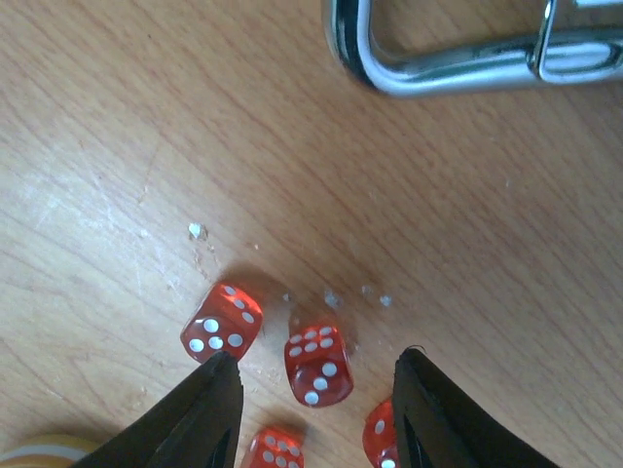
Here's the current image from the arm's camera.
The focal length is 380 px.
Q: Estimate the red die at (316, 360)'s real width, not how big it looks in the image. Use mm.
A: Best guess: 15 mm.
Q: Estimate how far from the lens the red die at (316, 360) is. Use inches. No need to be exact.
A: It's about 4 in away.
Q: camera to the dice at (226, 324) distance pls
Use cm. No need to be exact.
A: Somewhere near 10 cm.
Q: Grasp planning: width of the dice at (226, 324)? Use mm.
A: It measures about 16 mm.
